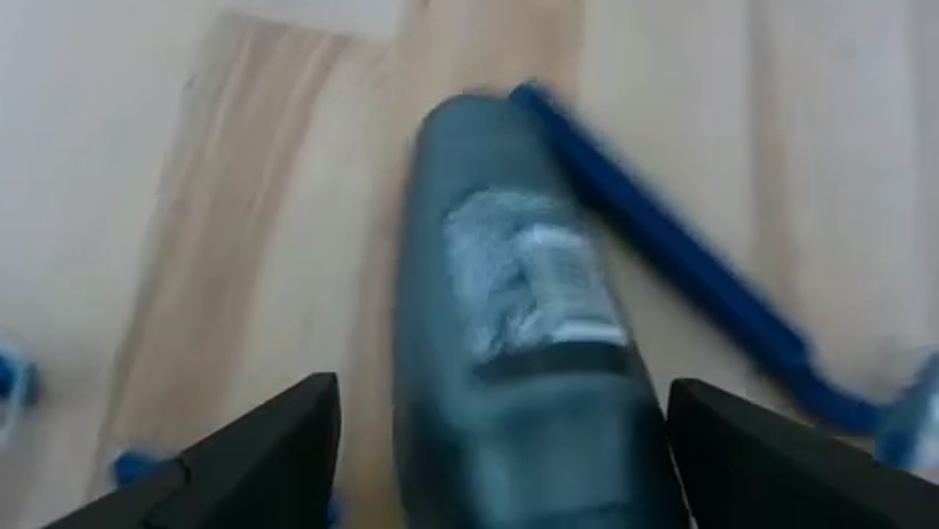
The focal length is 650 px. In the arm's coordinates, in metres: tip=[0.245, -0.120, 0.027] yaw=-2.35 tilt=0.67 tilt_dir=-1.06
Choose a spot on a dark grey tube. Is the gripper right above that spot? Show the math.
Dark grey tube: pixel (531, 385)
Spot straight below the gripper: (506, 403)
Offset right in the image ≈ 0.000 m
Offset up in the image ≈ 0.001 m
Image right, in the arm's axes = (cos(yaw), sin(yaw)) = (cos(-2.35), sin(-2.35)) = (-0.703, -0.711)
Image up, in the arm's axes = (-sin(yaw), cos(yaw)) = (0.711, -0.703)
Move = offset right · image right + offset up · image up = 0.000 · (-0.703, -0.711) + 0.001 · (0.711, -0.703) = (0.001, -0.001) m
Target = tip + move = (0.245, -0.120) + (0.001, -0.001) = (0.246, -0.121) m
Distance to move = √(0.001² + (-0.001)²) = 0.001 m
Lined up (within 0.02 m)? 0.001 < 0.02, so yes
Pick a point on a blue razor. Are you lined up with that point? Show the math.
Blue razor: pixel (738, 302)
Spot straight below the gripper: (506, 403)
Offset right in the image ≈ 0.057 m
Offset up in the image ≈ 0.024 m
Image right, in the arm's axes = (cos(yaw), sin(yaw)) = (cos(-2.35), sin(-2.35)) = (-0.703, -0.711)
Image up, in the arm's axes = (-sin(yaw), cos(yaw)) = (0.711, -0.703)
Move = offset right · image right + offset up · image up = 0.057 · (-0.703, -0.711) + 0.024 · (0.711, -0.703) = (-0.023, -0.057) m
Target = tip + move = (0.245, -0.120) + (-0.023, -0.057) = (0.222, -0.177) m
Distance to move = √((-0.023)² + (-0.057)²) = 0.061 m
Lined up (within 0.02 m)? 0.061 ≥ 0.02, so no
